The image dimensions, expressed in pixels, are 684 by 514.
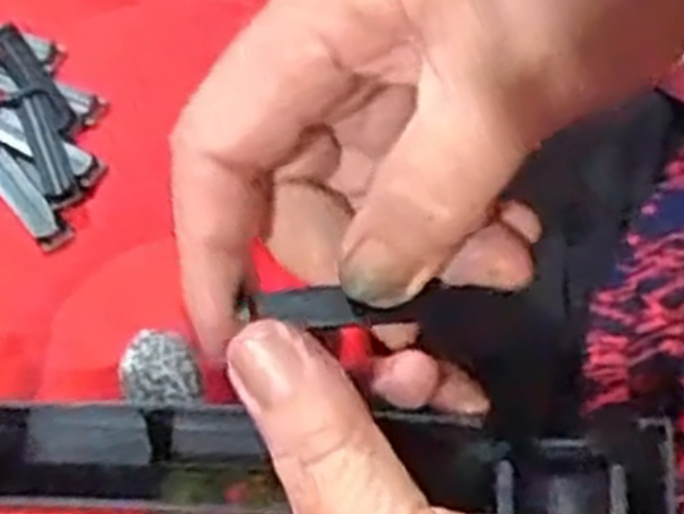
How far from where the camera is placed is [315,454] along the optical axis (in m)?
0.233

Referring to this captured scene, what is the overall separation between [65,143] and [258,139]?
141 mm

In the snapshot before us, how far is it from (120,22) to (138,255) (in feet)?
0.285

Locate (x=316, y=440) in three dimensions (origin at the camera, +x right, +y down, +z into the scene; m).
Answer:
(-0.005, 0.038, 0.234)

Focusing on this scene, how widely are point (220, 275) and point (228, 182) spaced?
0.020 metres

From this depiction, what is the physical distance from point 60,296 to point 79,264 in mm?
12

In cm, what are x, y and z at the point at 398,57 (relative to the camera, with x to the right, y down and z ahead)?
(1.2, -4.1, 24.1)

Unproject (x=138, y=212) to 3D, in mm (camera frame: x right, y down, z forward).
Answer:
(-63, -13, 359)

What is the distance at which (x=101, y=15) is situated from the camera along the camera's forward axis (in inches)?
15.53

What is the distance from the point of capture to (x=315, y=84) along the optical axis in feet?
0.795

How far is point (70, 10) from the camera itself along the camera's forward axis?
0.395 meters

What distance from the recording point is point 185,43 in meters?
0.386

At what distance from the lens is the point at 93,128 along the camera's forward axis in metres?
0.373

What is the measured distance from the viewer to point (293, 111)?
24.4cm

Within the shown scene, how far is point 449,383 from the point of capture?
26.3 centimetres

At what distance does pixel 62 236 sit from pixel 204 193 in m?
0.125

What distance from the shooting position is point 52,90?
1.241 feet

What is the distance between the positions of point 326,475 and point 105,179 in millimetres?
166
